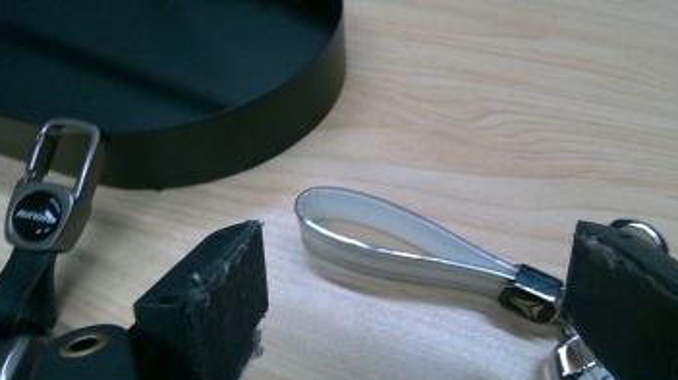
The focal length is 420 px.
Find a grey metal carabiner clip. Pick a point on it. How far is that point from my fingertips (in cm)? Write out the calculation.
Where the fingertips would meet: pixel (415, 255), depth: about 11.2 cm
Grey metal carabiner clip: pixel (49, 209), depth: about 12.5 cm
Forward = object depth - fingertip depth = 12.5 - 11.2 = 1.3 cm
Right of the fingertips: about -10.9 cm
Down from the fingertips: about -1.3 cm
Straight-line distance = sqrt(forward^2 + right^2 + down^2) = sqrt(1.3^2 + (-10.9)^2 + (-1.3)^2) = 11.1 cm
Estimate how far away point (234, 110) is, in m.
0.144
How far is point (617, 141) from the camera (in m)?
0.182
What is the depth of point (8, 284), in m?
0.119
